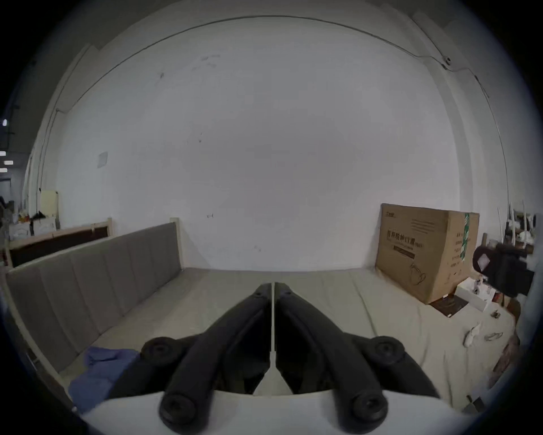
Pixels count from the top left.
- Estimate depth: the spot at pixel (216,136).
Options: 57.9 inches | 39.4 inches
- 39.4 inches
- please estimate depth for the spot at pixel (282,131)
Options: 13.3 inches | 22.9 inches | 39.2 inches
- 39.2 inches
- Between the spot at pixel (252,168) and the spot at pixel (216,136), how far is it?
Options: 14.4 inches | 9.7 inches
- 14.4 inches
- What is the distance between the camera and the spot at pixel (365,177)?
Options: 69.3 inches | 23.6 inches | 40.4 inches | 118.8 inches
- 40.4 inches
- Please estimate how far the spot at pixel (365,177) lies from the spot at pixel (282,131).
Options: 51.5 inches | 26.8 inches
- 26.8 inches
